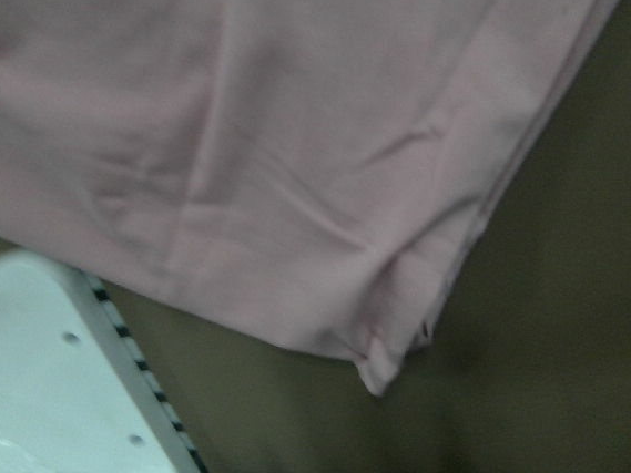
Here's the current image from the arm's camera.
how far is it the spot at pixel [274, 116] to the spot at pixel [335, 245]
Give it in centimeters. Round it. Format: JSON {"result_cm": 5}
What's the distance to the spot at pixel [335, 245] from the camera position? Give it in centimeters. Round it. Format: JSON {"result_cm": 20}
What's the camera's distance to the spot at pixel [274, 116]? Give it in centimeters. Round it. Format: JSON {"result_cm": 18}
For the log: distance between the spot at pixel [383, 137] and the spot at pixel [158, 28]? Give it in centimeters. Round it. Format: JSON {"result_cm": 9}
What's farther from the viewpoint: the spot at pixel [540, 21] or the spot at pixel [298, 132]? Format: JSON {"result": "spot at pixel [298, 132]"}
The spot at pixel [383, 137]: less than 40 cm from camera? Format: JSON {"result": true}
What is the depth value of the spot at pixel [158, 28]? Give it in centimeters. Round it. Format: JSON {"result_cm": 17}
